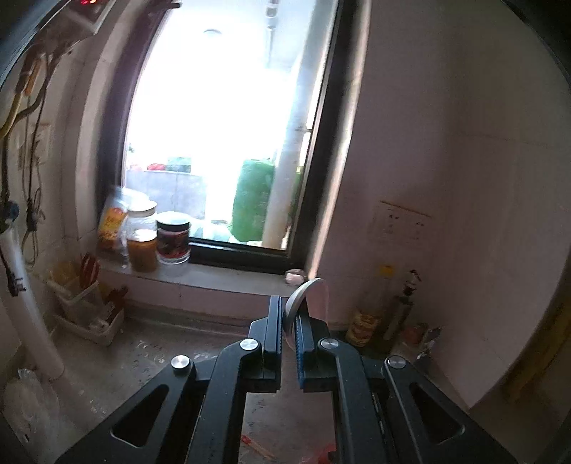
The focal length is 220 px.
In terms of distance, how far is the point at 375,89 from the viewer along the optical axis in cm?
33.8

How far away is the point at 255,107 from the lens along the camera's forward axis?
47.9 centimetres

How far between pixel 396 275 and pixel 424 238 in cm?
12.2

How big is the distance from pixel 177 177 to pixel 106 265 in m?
0.295

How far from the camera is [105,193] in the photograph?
44.0 centimetres

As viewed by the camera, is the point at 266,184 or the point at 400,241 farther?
the point at 266,184

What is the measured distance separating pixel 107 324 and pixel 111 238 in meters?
0.210

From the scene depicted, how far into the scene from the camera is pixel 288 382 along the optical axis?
40.4 centimetres

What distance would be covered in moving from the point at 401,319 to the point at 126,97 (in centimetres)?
94.4

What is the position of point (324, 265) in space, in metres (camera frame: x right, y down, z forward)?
(0.090, 0.044, 0.478)

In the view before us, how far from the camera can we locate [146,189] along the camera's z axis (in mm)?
502

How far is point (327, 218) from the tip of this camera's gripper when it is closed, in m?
0.348

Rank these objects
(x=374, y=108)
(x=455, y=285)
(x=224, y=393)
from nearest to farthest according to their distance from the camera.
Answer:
(x=224, y=393), (x=374, y=108), (x=455, y=285)

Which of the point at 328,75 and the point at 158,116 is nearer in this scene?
the point at 328,75

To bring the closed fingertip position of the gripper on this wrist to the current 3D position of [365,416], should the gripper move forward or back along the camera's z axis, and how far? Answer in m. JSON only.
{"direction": "back", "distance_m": 0.090}

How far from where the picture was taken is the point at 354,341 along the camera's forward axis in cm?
49.1

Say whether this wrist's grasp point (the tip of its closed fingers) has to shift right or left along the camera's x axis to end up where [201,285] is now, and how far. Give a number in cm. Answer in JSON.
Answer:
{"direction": "left", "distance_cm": 18.4}

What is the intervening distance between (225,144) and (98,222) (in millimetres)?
413

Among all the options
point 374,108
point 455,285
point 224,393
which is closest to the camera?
point 224,393

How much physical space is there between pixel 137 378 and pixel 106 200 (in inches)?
17.37

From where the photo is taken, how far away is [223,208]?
56.2 centimetres

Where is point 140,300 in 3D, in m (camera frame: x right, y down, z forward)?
(-0.354, 0.137, 0.448)

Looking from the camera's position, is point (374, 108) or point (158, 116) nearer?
point (374, 108)

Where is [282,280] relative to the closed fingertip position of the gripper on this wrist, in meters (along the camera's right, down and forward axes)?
(-0.005, 0.055, 0.428)

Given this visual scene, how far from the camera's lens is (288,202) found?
0.581 m

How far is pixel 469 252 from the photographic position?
0.391 meters

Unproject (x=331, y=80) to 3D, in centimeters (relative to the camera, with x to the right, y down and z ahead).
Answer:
(11.0, -38.4, 40.1)
